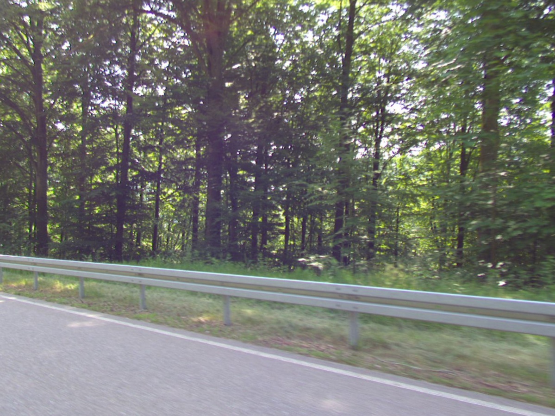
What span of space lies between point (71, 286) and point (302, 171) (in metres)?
12.2

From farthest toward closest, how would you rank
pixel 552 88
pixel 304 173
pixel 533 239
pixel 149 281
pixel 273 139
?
pixel 273 139, pixel 304 173, pixel 533 239, pixel 552 88, pixel 149 281

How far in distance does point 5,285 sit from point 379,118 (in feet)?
70.9

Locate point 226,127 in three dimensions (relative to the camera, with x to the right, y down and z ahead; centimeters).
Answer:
(-215, -324, 1899)

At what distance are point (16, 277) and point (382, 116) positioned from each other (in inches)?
814

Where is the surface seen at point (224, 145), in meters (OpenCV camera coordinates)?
(-2.43, -2.78, 21.00)

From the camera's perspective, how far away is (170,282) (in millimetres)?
7439

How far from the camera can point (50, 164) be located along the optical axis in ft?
113

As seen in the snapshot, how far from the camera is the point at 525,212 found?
1023 centimetres

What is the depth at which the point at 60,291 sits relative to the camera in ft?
32.9

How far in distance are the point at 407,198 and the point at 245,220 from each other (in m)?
8.18

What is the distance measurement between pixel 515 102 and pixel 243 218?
11209mm

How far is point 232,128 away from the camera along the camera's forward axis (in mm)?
19551

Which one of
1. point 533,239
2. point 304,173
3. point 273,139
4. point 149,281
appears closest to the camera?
point 149,281

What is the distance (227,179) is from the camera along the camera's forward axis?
20064mm

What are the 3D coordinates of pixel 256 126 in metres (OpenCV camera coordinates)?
(-0.91, -3.26, 19.06)

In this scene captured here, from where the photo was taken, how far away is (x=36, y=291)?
33.2 ft

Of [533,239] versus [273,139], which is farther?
[273,139]

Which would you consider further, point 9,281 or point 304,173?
point 304,173

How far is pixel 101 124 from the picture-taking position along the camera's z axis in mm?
22128

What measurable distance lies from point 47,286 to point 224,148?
11595 millimetres

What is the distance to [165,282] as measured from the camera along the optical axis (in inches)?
293
